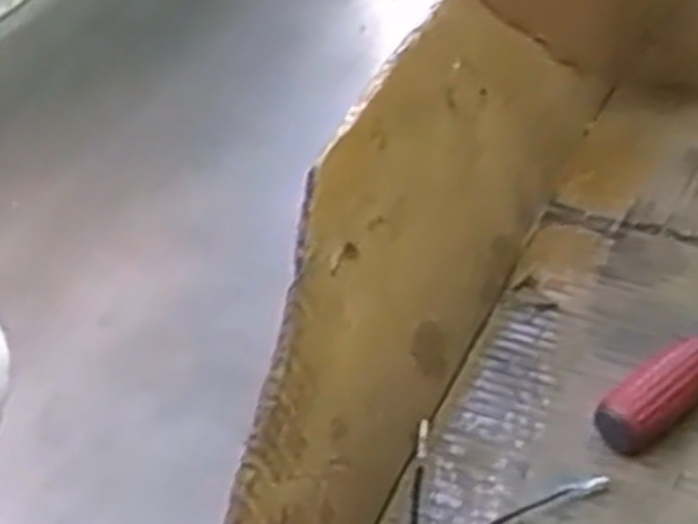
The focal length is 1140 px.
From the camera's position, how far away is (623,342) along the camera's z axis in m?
0.628

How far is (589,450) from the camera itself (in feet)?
1.852

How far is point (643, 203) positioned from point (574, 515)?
0.743 ft

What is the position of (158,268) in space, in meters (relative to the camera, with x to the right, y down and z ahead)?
(-0.308, 0.011, 1.873)

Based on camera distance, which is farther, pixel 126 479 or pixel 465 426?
pixel 126 479

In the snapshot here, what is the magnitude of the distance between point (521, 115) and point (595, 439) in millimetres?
212

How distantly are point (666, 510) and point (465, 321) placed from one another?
14.9 centimetres

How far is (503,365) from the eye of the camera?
24.39 inches

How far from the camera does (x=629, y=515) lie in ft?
1.780

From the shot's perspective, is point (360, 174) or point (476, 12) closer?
point (360, 174)

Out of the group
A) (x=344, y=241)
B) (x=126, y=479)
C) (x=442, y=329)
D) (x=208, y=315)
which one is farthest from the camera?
(x=208, y=315)

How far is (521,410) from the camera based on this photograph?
59.1 centimetres

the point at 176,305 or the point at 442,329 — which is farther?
the point at 176,305

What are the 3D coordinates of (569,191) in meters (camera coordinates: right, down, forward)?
(0.137, -0.044, 0.707)

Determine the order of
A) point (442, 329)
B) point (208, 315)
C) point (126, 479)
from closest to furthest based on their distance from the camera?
point (442, 329) → point (126, 479) → point (208, 315)

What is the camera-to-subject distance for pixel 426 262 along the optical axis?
0.601m

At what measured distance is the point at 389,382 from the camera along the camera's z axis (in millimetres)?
571

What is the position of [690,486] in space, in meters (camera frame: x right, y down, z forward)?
(0.168, 0.110, 0.555)

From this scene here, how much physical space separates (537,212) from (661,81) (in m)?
0.142

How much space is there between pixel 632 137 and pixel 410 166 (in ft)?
0.721

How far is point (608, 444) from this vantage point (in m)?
0.565

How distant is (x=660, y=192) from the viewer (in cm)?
69.3

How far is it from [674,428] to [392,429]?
0.469 feet
